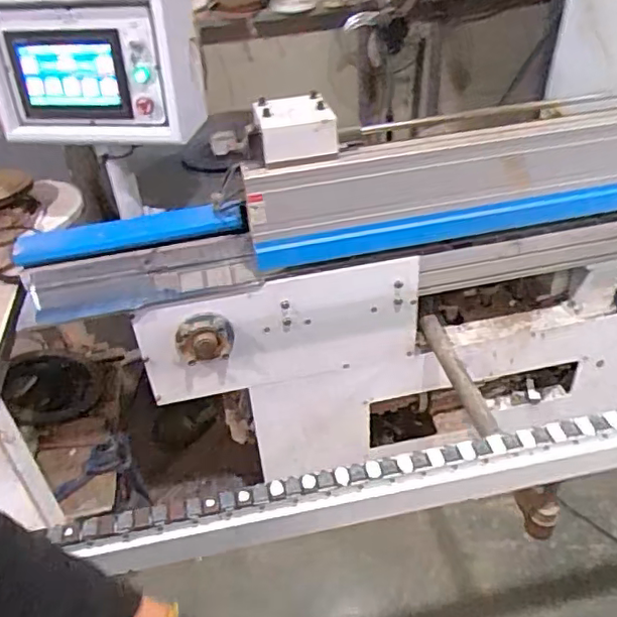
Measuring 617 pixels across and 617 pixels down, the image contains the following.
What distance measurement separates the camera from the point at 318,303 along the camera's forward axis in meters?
1.362

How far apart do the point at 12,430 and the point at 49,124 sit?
0.733 m

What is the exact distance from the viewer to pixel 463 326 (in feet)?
5.171

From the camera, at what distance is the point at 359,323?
1410 millimetres

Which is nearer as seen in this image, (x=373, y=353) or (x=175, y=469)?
(x=373, y=353)

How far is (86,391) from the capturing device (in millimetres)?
2046

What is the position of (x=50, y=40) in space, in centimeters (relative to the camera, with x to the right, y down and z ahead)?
(-60.1, -62.4, 132.9)

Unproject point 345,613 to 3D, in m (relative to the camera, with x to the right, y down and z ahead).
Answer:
(0.097, 0.800, 1.583)

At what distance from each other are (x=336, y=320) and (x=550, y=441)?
1.957ft

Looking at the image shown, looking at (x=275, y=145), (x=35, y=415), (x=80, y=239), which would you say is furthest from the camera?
(x=35, y=415)

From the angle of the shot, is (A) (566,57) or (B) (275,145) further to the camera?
(A) (566,57)

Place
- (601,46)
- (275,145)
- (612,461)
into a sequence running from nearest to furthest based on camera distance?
(612,461)
(275,145)
(601,46)

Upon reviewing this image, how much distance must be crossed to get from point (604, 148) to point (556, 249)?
253 millimetres

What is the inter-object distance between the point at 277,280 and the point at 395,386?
18.34 inches

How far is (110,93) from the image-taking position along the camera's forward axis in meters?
1.338

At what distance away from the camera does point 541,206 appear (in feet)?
4.311

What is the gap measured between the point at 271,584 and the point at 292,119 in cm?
125.2

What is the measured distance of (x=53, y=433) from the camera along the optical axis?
173.8 centimetres

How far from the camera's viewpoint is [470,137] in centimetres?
123.4

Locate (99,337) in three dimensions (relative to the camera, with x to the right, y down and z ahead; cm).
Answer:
(-74.3, 10.0, 208.3)

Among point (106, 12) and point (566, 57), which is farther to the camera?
point (566, 57)

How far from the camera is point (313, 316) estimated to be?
138.2 cm

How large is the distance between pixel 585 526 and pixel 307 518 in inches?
44.62
